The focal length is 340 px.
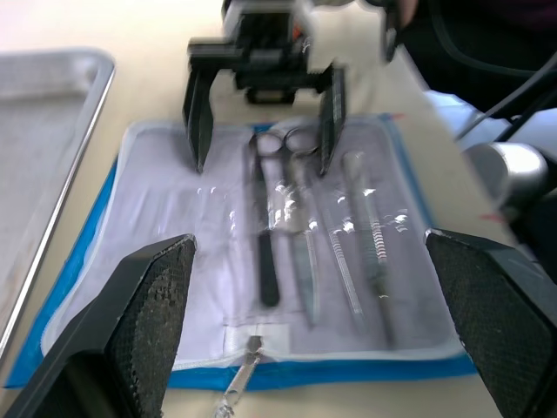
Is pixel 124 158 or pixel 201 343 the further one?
pixel 124 158

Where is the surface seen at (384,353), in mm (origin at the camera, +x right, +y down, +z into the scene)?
(41, 58, 135)

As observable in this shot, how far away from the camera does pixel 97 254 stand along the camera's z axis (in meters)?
0.172

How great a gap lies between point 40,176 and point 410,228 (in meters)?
0.233

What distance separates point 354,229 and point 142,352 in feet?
0.424

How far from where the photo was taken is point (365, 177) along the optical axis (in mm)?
200

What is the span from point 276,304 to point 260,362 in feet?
0.083

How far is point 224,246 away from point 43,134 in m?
0.186

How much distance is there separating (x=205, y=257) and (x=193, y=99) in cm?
10.3

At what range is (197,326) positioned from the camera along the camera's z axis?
0.148 meters

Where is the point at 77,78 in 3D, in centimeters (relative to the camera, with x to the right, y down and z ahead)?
(-17.2, -11.0, 28.8)

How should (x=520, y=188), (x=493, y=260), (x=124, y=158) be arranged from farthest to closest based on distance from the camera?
(x=520, y=188) > (x=124, y=158) > (x=493, y=260)

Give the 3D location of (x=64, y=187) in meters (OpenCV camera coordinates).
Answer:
(-0.133, -0.013, 0.210)

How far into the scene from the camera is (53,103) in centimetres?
28.3

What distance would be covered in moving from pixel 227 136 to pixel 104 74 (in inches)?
5.24

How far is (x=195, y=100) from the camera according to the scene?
214mm

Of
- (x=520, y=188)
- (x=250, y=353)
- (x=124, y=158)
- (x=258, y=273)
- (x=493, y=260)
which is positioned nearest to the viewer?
(x=493, y=260)

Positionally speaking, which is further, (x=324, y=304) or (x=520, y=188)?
(x=520, y=188)

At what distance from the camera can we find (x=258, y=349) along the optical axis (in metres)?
0.141

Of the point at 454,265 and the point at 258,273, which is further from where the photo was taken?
the point at 258,273

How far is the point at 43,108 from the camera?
0.913ft

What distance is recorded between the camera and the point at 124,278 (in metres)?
0.069

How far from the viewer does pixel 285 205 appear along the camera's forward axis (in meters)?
0.191
